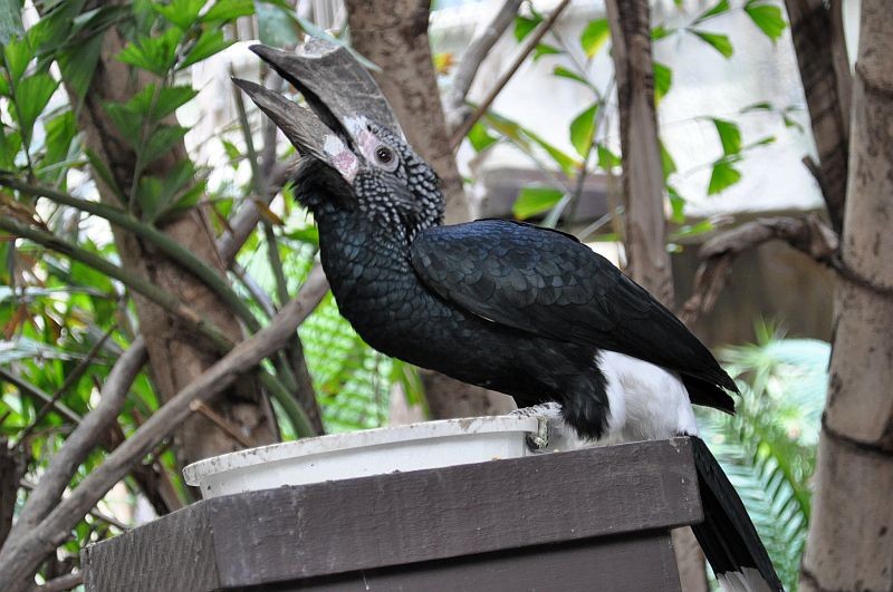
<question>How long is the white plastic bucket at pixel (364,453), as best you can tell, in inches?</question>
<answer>11.8 inches or so.</answer>
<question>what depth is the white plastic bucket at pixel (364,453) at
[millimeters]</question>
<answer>Depth: 1452 millimeters.</answer>
